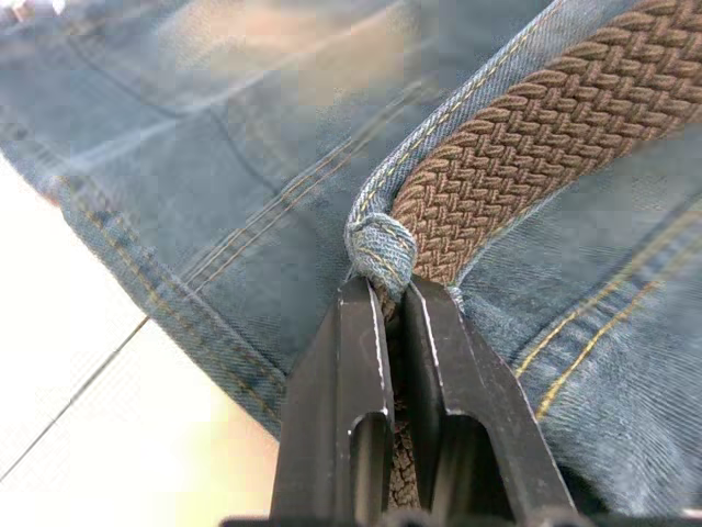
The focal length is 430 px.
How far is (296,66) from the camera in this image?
19.9cm

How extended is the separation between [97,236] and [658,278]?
17.7 centimetres

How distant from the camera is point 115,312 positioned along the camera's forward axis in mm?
145

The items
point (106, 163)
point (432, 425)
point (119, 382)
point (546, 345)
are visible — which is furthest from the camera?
point (106, 163)

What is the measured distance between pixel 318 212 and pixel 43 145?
0.145 metres

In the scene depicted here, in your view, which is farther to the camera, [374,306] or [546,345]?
[546,345]

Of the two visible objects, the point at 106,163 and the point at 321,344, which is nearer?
the point at 321,344

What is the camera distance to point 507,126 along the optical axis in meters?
0.107

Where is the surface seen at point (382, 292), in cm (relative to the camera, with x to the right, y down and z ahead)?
(0.6, 0.6, 8.4)

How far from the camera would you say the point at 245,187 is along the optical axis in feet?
0.524

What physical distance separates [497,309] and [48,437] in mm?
133

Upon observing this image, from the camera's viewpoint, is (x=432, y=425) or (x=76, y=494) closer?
(x=432, y=425)

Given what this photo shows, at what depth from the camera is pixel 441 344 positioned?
68 millimetres

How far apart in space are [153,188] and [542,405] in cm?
15.1

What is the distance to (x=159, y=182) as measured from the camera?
0.552ft

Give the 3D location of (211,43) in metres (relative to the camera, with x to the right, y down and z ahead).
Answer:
(-0.073, -0.113, 0.226)

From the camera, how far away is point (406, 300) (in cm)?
8.1

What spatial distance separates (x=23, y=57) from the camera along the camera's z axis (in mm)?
236

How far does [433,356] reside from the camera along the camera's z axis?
6.6 centimetres

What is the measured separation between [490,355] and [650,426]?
4.8 centimetres

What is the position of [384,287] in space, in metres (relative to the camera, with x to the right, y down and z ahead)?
(0.006, 0.005, 0.083)

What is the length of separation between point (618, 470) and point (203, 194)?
14.6 cm

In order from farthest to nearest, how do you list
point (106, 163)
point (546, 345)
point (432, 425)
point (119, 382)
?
point (106, 163) > point (119, 382) > point (546, 345) > point (432, 425)
